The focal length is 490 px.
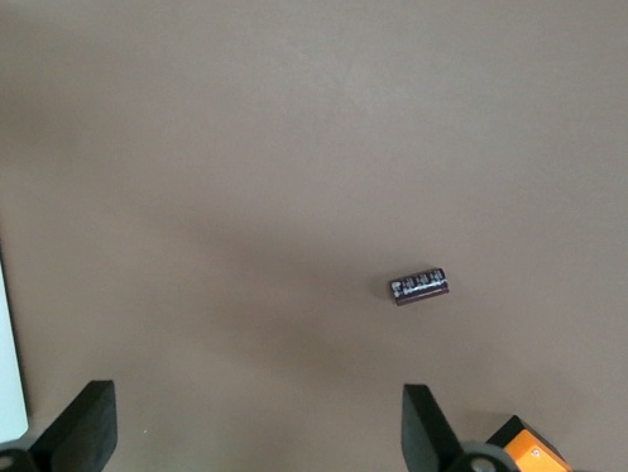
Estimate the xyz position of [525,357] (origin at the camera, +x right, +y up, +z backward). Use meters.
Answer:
(0.252, -0.145, -0.596)

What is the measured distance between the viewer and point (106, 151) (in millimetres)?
579

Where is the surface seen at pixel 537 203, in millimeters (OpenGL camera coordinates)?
(254, 38, -564)

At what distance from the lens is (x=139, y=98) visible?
566 millimetres

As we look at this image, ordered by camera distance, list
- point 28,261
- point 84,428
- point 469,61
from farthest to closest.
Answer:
1. point 28,261
2. point 469,61
3. point 84,428

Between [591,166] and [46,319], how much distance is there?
2.258 feet

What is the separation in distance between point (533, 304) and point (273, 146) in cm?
35.7

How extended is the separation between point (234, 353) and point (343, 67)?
36.9 centimetres

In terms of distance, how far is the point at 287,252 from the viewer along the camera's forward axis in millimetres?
589

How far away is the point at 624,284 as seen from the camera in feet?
1.89

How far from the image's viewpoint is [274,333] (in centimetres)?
60.8

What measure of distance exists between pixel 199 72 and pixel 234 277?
247mm

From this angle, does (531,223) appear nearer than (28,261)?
Yes

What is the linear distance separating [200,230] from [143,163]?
0.347 feet

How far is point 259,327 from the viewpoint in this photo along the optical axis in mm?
608

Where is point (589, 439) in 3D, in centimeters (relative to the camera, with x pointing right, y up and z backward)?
(33.4, -24.7, -61.0)

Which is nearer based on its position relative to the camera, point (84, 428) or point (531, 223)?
point (84, 428)

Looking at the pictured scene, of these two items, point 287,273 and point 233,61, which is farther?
point 287,273

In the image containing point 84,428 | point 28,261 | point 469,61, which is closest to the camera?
point 84,428

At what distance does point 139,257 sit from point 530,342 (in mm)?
483

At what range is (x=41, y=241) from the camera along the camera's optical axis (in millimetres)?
604

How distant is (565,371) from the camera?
59.7cm

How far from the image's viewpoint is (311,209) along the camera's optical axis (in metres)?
0.58
